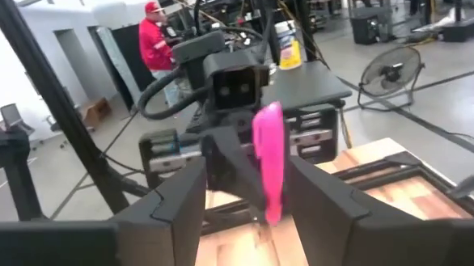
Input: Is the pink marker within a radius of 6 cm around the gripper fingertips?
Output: yes
